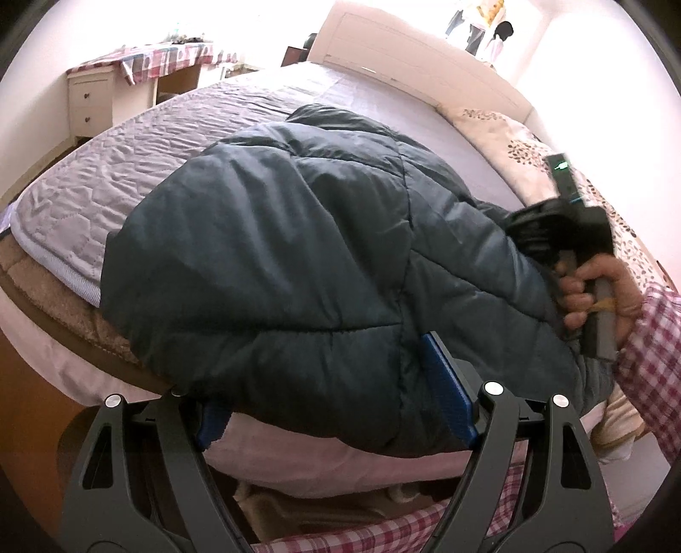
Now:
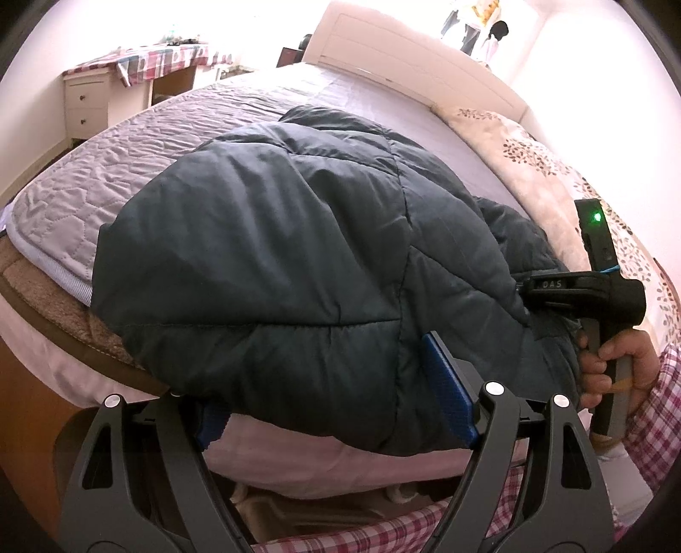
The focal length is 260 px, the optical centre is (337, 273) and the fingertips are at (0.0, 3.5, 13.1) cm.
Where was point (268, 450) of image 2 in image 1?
[273, 450]
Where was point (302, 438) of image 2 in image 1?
[307, 439]
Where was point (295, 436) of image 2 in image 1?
[300, 437]
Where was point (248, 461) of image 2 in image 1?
[253, 461]
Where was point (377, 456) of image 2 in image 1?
[380, 457]
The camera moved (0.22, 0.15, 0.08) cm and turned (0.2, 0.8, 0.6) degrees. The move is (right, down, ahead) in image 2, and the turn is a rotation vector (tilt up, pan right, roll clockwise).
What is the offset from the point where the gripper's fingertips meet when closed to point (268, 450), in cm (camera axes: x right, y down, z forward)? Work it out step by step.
Match in image 1: (273, 450)
Lens distortion: too large to triangulate
Depth by eye ≈ 12.8 cm
Right of the camera ≈ -4.2 cm
Down from the camera ≈ 10.9 cm
From the fingertips = (right, down, depth) − fingertips = (-4.2, 10.9, 12.8) − (0.0, 3.5, 13.1) = (-4.2, 7.4, -0.3) cm
Is that point where the fingertips would close? no
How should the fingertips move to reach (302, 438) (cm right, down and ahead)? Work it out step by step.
Match in image 1: (307, 439)
Lens distortion: too large to triangulate
Depth by eye ≈ 13.5 cm
Right of the camera ≈ -2.1 cm
Down from the camera ≈ 10.1 cm
From the fingertips = (right, down, depth) − fingertips = (-2.1, 10.1, 13.5) − (0.0, 3.5, 13.1) = (-2.1, 6.6, 0.4) cm
Is that point where the fingertips would close? no
